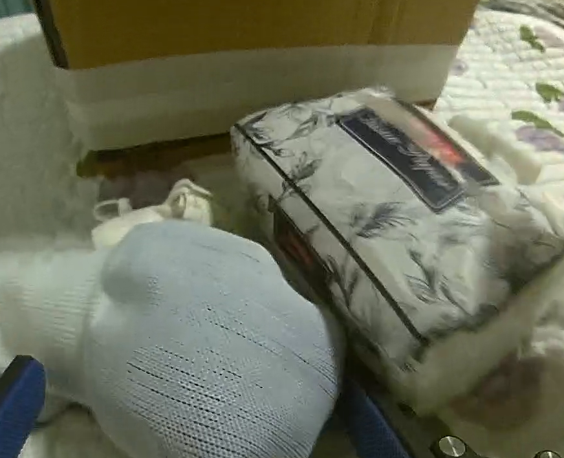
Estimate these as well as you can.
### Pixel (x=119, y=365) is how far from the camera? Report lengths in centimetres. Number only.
8.6

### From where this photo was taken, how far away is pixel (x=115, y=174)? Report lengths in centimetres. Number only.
19.2

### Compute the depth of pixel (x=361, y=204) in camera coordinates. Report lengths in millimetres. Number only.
114

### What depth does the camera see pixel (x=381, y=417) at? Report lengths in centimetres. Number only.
8.8

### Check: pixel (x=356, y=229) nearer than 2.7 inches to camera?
no

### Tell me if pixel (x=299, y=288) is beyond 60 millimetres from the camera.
yes

